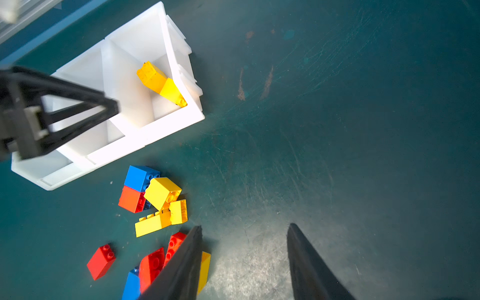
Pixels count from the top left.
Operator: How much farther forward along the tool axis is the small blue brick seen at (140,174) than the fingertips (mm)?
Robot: approx. 166 mm
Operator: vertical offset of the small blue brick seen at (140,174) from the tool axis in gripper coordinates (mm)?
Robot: 85 mm down
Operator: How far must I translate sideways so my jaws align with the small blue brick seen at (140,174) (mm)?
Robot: 162 mm left
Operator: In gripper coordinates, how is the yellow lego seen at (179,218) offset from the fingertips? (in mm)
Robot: 94 mm left, 133 mm down and 124 mm forward
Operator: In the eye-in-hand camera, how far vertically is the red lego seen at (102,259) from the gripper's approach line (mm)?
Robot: 216 mm down
